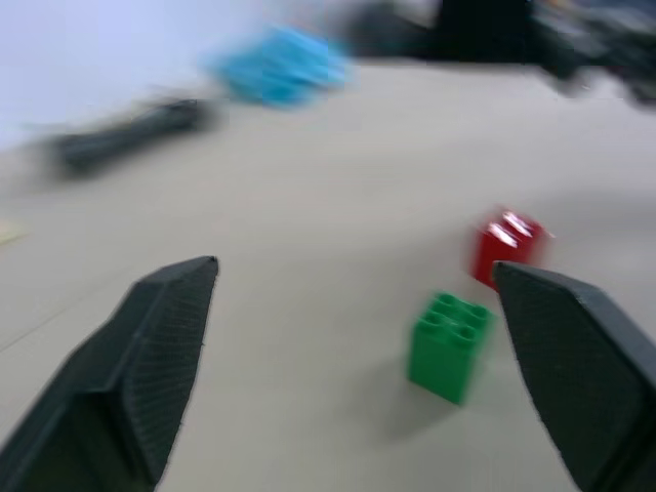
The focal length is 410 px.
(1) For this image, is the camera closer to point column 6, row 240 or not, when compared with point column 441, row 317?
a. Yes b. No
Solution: b. No
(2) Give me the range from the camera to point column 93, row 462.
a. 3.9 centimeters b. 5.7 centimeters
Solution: b. 5.7 centimeters
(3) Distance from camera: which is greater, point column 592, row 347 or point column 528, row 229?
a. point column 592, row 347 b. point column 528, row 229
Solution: b. point column 528, row 229
